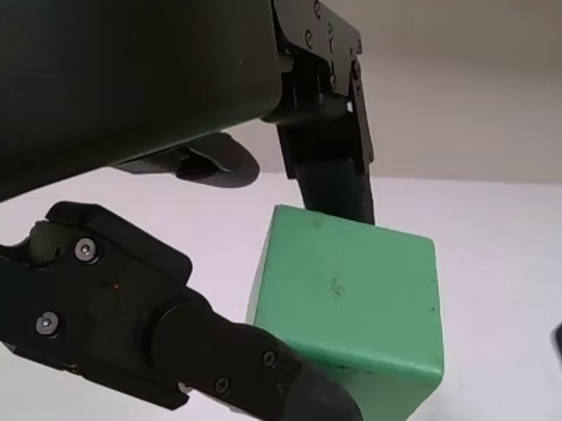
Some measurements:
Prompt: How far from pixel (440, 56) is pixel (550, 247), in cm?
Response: 24.5 cm

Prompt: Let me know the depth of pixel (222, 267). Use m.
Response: 0.470 m

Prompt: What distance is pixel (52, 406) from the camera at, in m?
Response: 0.340 m

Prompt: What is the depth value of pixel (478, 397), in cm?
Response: 43.4 cm

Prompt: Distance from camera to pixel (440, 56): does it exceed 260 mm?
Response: yes

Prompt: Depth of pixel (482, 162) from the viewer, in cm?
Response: 72.5 cm

